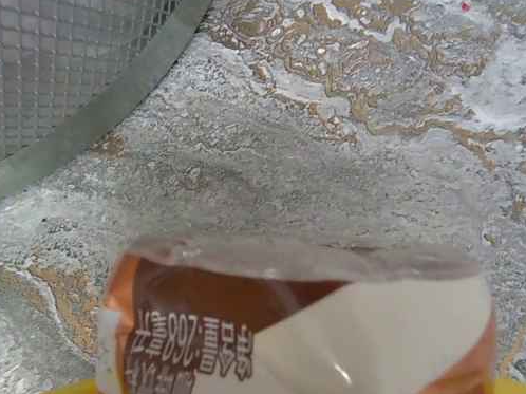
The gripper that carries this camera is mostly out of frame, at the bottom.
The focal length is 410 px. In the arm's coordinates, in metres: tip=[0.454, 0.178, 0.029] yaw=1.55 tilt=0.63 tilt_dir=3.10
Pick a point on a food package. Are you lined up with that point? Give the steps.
Food package: at (260, 358)
Spot straight below the gripper: (281, 383)
Offset right in the picture ~ -0.003 m
Offset up in the picture ~ 0.011 m
Picture right, in the arm's axes = (cos(yaw), sin(yaw)) = (cos(1.55), sin(1.55)) = (0.021, 1.000)
Picture up, in the arm's axes = (-sin(yaw), cos(yaw)) = (-1.000, 0.021)
Move = offset right * picture right + offset up * picture up = -0.003 * (0.021, 1.000) + 0.011 * (-1.000, 0.021) = (-0.011, -0.003) m
Target = tip + move = (0.454, 0.178) + (-0.011, -0.003) = (0.443, 0.175) m
Length of the move = sqrt((-0.011)**2 + (-0.003)**2) = 0.011 m
Lined up (within 0.02 m)? 0.011 < 0.02, so yes
